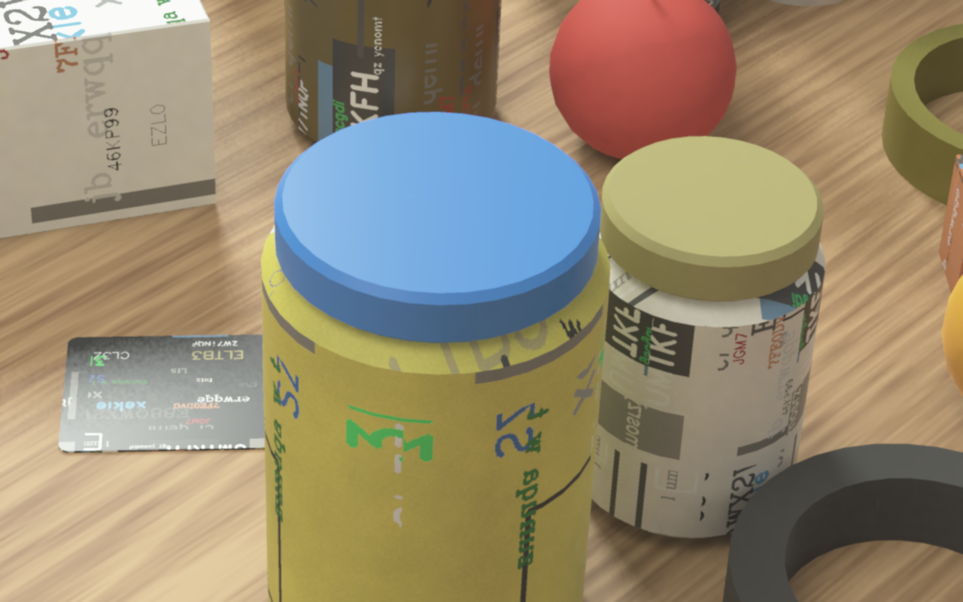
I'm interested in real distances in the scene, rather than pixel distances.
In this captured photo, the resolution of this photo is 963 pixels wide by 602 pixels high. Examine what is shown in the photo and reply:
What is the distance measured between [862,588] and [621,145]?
20.3cm

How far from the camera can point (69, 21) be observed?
811 mm

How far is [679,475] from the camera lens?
0.716m

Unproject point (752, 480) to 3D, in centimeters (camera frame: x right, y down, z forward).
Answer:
(7.6, 5.0, 72.2)

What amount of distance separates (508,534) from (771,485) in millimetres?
108

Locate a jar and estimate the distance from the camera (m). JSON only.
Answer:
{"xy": [432, 366], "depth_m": 0.605}

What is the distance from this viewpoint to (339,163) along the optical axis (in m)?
0.638

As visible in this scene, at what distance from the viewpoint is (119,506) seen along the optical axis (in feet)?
2.428

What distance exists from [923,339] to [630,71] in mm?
131

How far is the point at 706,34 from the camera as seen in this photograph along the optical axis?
85.8 cm

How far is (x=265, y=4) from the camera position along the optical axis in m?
0.962

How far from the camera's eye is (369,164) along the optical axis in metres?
0.638

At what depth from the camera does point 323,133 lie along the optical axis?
876mm

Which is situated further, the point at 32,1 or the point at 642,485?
the point at 32,1

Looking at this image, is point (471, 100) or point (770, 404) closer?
point (770, 404)

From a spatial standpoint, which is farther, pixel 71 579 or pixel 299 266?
pixel 71 579

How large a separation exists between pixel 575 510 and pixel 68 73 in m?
0.249

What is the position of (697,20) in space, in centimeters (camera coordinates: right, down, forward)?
(7.2, -9.4, 85.9)
